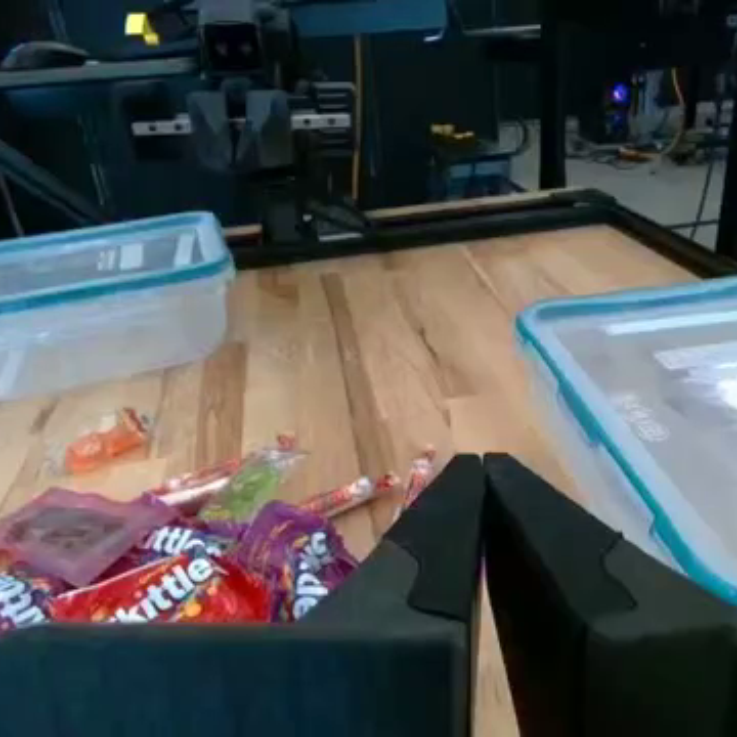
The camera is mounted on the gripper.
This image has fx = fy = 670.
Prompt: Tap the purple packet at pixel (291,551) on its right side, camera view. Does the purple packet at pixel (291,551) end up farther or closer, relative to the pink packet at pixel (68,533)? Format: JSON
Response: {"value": "closer"}

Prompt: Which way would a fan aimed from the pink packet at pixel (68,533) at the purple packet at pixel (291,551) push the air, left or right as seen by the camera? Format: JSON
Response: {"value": "right"}

